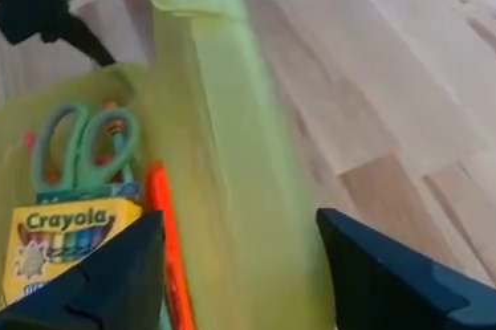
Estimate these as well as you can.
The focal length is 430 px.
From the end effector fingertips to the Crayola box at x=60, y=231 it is 15.8 cm.
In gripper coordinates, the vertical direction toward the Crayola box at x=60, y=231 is down.
